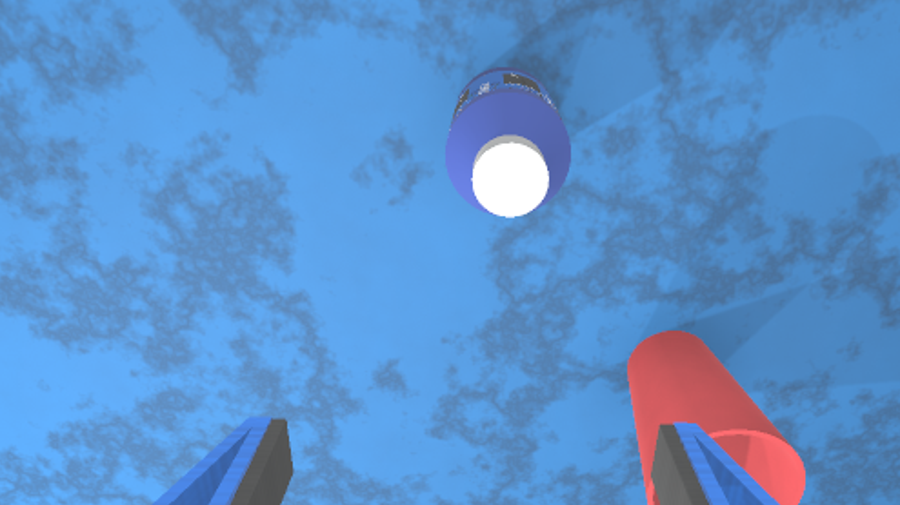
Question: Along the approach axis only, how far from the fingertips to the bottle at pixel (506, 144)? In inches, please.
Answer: 6.3

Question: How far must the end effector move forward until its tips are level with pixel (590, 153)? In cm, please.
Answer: 27.5

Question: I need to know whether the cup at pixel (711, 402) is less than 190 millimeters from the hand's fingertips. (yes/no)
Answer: No.

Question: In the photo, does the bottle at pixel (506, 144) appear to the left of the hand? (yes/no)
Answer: No.

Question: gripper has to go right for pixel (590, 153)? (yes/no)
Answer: Yes.

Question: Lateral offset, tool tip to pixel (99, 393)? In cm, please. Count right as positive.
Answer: -26.4

